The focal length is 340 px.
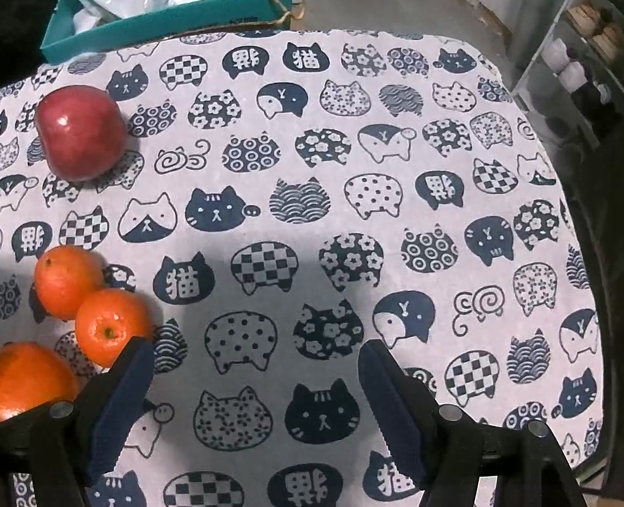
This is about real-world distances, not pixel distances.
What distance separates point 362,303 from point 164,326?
120 millimetres

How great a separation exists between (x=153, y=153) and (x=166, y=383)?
164 mm

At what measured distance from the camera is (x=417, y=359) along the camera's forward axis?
19.0 centimetres

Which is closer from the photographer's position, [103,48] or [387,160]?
[387,160]

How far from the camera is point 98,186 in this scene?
208mm

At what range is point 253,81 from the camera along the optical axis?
0.242 m

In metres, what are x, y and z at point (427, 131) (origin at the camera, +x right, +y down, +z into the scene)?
(0.096, -0.097, 0.250)

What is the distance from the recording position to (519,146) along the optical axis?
0.782 feet

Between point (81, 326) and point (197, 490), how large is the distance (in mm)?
105

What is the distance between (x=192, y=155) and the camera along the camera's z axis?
0.737 feet

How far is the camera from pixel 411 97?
0.852ft

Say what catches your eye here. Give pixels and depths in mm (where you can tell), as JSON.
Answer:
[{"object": "teal box", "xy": [166, 18], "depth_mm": 316}, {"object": "shoe rack", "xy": [595, 37]}]

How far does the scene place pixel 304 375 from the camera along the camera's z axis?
180 millimetres

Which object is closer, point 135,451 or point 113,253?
point 135,451

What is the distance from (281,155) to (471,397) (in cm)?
20.8

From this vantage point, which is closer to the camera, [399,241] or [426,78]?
[399,241]

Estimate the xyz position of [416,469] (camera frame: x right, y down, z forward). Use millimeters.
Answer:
(28, 51, 67)

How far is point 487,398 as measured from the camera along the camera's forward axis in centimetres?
18.0
